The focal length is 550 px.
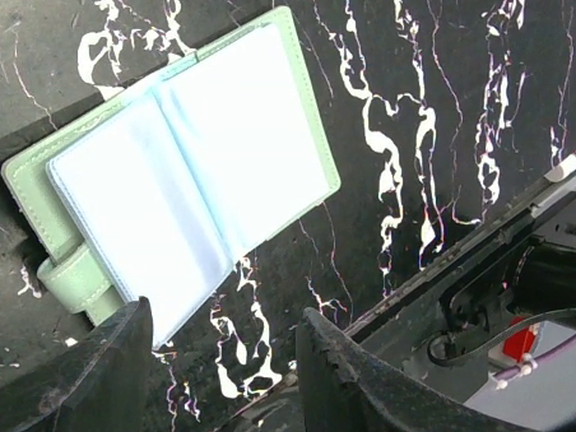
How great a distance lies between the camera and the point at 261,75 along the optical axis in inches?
10.41

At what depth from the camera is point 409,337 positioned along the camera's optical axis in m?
0.409

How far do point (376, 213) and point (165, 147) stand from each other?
6.38 inches

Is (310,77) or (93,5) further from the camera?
(310,77)

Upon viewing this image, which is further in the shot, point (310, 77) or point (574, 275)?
point (574, 275)

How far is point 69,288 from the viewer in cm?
21.1

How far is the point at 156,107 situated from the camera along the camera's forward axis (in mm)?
233

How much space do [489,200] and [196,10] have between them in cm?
28.3

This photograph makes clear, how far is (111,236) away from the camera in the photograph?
0.714 feet

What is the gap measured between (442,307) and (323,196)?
16.9cm

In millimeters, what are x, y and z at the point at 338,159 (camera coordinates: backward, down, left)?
(-324, -32, -28)

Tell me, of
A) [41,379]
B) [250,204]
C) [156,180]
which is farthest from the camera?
[250,204]

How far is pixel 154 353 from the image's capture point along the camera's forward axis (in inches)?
10.50

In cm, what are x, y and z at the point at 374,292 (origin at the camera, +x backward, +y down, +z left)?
(-36.9, 5.1, -5.6)

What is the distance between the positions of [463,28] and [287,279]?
0.201 metres

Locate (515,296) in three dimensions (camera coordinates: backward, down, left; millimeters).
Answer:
(-462, 65, -182)

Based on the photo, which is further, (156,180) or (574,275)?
(574,275)

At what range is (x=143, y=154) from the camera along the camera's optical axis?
228mm

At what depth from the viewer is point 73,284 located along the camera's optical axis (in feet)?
0.692

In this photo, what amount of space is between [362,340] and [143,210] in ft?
0.670

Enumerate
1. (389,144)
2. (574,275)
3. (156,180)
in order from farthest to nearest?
(574,275), (389,144), (156,180)

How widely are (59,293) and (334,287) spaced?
0.179m

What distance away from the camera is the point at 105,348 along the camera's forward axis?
0.102 metres
